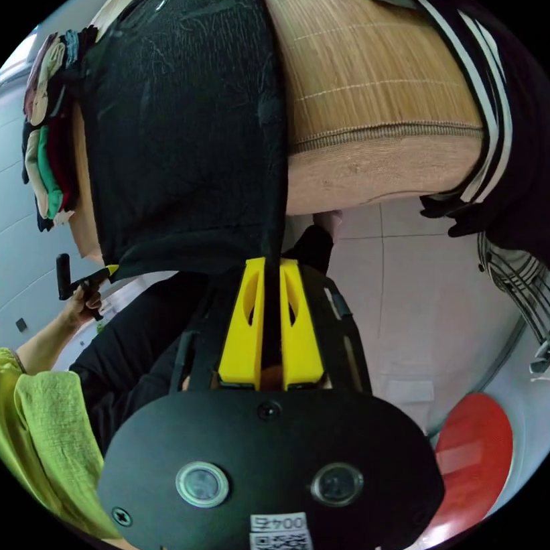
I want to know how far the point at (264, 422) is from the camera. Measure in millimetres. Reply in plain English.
Seen from the camera, the point at (264, 422) lies at a depth of 43 millimetres.
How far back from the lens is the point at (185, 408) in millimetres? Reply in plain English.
In this image, the depth of the point at (185, 408) is roughly 44 millimetres.
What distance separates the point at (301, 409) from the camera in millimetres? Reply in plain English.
The distance between the lens and the point at (301, 409) is 46 millimetres.
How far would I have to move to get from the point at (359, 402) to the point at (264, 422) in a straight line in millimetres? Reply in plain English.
The segment joining the point at (359, 402) and the point at (264, 422) has a length of 29 millimetres.
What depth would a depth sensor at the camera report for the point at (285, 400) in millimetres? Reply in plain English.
The distance between the camera and the point at (285, 400) comes out to 48 millimetres.
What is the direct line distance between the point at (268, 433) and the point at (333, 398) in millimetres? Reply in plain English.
The estimated distance from the point at (333, 398) to the point at (268, 433) is 22 millimetres.
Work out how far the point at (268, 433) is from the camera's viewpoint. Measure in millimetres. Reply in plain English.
The point at (268, 433) has a depth from the camera of 40 millimetres.
